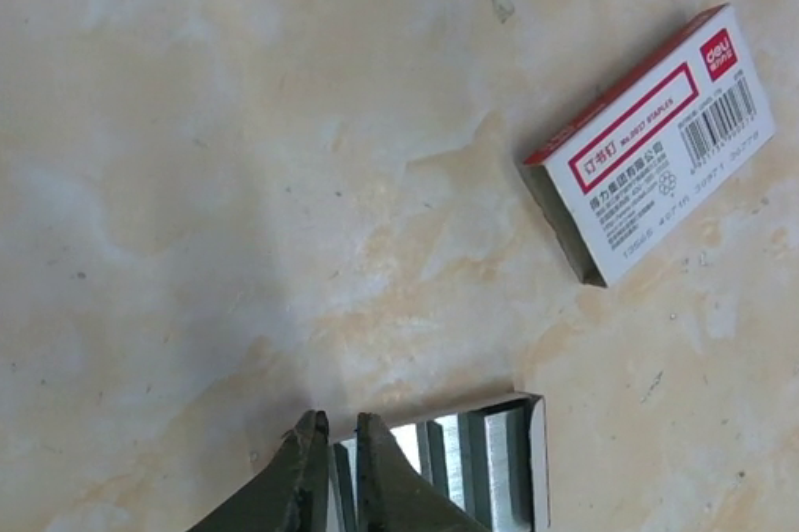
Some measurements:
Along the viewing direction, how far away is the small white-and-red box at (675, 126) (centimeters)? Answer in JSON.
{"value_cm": 17.2}
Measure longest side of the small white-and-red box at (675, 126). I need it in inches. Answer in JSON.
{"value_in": 2.7}
